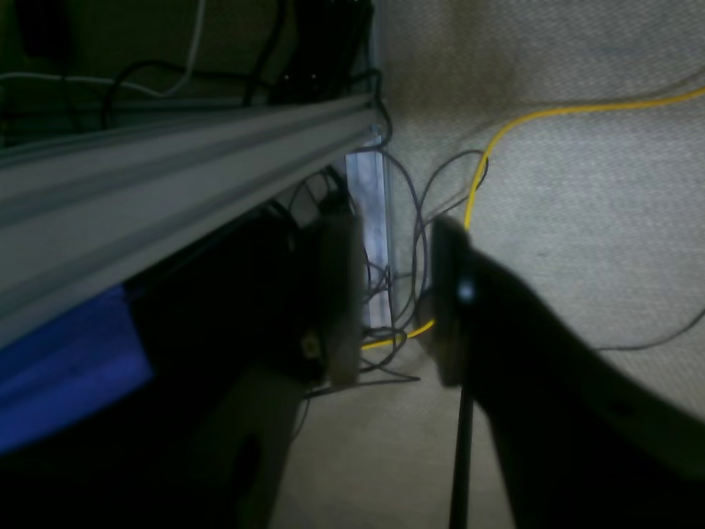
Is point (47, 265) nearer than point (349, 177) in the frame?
Yes

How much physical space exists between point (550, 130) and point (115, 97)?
2.510 feet

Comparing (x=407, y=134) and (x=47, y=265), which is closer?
(x=47, y=265)

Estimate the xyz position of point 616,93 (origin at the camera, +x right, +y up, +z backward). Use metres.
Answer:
(0.364, 0.236, -0.518)

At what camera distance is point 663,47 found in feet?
1.572

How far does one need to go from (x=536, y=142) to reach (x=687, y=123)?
7.75 inches

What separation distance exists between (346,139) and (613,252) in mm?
459

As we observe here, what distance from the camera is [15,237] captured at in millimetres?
191

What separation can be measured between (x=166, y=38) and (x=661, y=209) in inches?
33.30

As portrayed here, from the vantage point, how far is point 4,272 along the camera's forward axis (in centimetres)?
18.7

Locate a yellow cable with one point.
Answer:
(584,108)

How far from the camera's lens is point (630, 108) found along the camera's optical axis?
0.518m

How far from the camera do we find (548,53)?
52.7cm

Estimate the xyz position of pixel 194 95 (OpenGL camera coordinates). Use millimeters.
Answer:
(-274, 297, -741)

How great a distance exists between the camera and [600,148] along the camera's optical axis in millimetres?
549

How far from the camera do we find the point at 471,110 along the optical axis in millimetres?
591

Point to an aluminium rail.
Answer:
[144, 170]

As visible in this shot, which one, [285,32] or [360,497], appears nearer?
[285,32]

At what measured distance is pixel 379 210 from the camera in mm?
682
